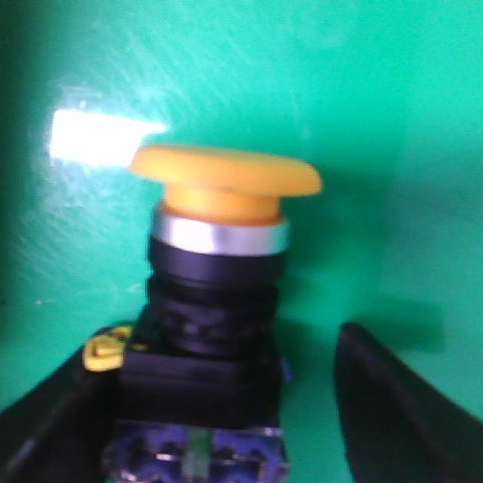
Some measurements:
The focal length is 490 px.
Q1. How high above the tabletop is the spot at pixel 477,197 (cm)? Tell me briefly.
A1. Its height is 0.0 centimetres.

